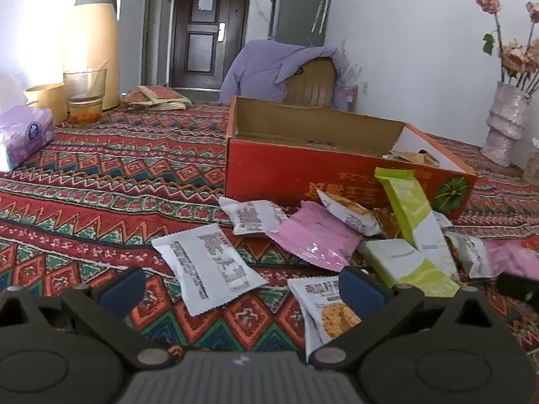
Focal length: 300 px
If the gripper were lined up over the pink packet @ column 314, row 235 but meant to reach the white snack packet @ column 210, row 270, which way should it shift in the image, right or left?
left
As a shutter curtain closes across the frame starting from the right, which is hidden last, the pink packet @ column 314, row 235 or the white snack packet @ column 210, row 270?
the white snack packet
